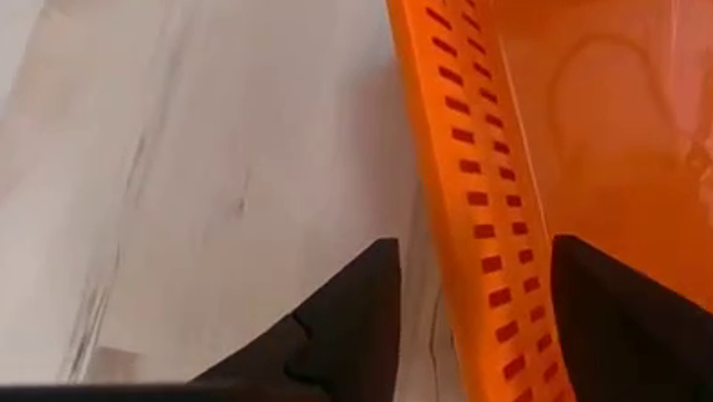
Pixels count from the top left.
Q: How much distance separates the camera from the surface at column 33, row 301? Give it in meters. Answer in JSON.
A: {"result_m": 0.168}
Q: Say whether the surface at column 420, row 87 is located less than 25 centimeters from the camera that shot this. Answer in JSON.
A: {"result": true}
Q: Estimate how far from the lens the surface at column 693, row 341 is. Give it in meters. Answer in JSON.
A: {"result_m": 0.063}
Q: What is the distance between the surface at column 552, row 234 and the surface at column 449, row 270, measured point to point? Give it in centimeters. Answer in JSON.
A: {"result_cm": 7.2}
